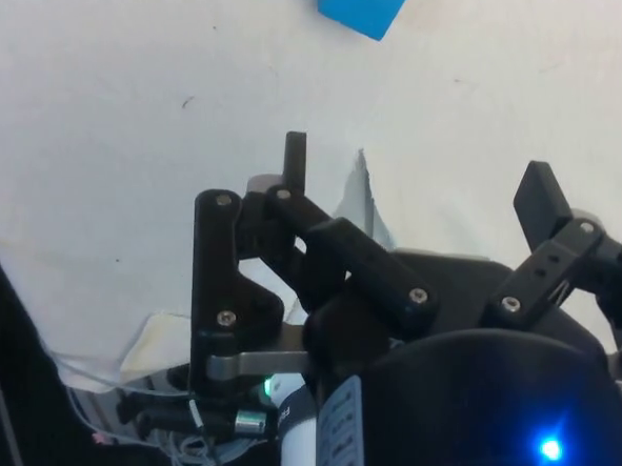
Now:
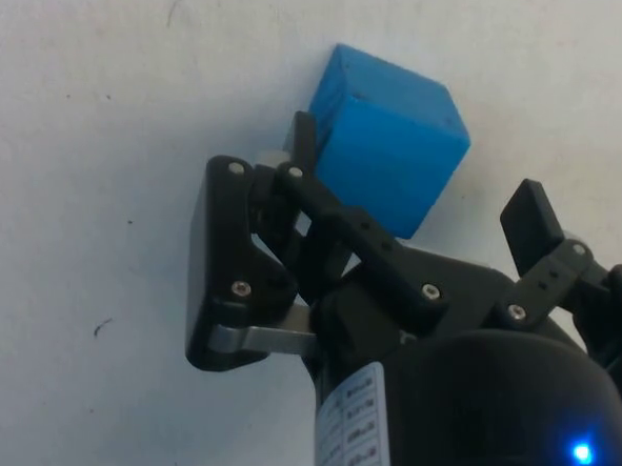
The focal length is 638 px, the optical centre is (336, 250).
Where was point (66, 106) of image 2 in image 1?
out of view
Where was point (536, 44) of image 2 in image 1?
out of view
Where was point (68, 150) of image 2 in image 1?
out of view
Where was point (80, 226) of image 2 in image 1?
[183, 28]
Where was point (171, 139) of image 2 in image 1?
out of view
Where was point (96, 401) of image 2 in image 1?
[176, 157]
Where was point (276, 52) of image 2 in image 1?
out of view
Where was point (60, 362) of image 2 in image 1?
[158, 125]
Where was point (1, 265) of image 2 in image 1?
[132, 50]
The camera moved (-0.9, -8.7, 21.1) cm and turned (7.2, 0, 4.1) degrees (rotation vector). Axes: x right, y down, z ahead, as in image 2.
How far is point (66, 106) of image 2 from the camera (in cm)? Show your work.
In image 1: out of view, so can't triangulate
Depth ≈ 26.2 cm
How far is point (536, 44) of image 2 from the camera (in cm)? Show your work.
In image 1: out of view, so can't triangulate
Depth ≈ 26.3 cm
